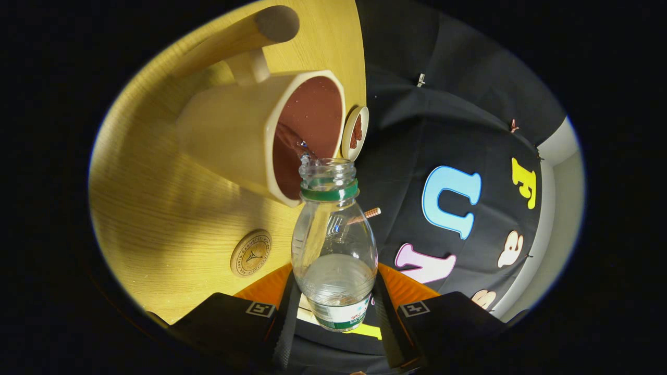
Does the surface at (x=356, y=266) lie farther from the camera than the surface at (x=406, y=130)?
no
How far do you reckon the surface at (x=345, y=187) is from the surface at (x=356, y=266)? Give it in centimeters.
5.3
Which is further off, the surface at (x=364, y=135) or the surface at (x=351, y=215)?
surface at (x=364, y=135)
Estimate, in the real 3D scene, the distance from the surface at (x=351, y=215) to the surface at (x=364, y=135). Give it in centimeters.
64.4
